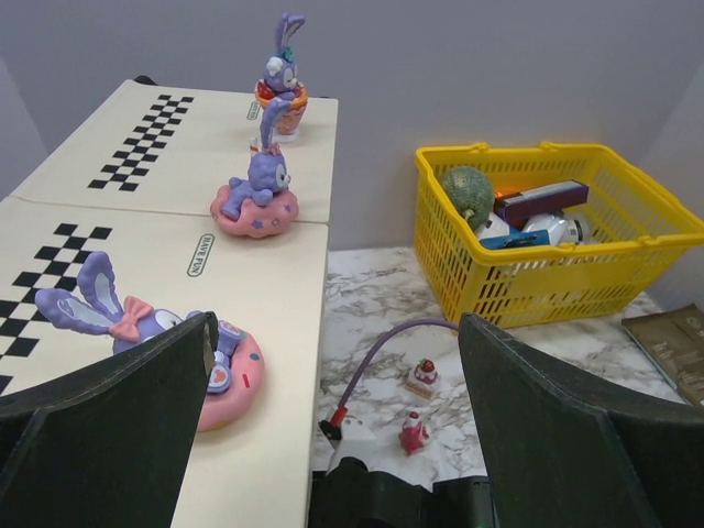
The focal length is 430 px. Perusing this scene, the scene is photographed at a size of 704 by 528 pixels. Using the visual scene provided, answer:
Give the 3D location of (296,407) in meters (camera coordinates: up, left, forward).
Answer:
(-0.073, 0.031, 0.227)

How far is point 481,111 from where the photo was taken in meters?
0.815

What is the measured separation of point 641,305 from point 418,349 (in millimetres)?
528

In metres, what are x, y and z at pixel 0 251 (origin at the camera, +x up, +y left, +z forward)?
(0.012, 0.241, 0.290)

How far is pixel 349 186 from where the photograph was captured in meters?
0.866

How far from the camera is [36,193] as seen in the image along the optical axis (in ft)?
1.103

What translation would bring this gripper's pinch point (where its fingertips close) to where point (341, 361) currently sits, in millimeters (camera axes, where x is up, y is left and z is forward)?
(-142, 17, 604)

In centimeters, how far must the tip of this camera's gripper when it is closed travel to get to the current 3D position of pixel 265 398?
10.3

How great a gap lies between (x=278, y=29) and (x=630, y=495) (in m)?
0.399

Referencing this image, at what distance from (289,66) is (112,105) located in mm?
206

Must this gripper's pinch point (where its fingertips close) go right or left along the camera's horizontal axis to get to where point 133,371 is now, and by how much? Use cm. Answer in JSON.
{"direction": "left", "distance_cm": 4.3}

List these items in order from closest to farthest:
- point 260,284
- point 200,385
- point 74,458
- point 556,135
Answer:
point 74,458 < point 200,385 < point 260,284 < point 556,135

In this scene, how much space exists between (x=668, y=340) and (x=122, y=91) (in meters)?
0.975

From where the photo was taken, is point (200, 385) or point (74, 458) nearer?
point (74, 458)

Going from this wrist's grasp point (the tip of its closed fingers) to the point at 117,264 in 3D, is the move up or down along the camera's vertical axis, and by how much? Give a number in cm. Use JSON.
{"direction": "up", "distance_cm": 2.2}

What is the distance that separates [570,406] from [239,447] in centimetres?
17.8

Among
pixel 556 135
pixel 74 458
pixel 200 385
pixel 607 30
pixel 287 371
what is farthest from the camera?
pixel 556 135

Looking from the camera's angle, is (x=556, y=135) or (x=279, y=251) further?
(x=556, y=135)

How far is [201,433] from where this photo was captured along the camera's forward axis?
0.700 ft

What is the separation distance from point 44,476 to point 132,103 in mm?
476

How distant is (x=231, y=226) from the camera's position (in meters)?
0.306

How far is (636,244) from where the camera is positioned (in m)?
0.685

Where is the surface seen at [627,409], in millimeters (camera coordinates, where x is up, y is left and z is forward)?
(-22, -42, 66)

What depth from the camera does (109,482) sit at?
0.283 feet

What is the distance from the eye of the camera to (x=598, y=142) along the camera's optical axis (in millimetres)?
930

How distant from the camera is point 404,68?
28.55 inches

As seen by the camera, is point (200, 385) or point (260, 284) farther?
point (260, 284)
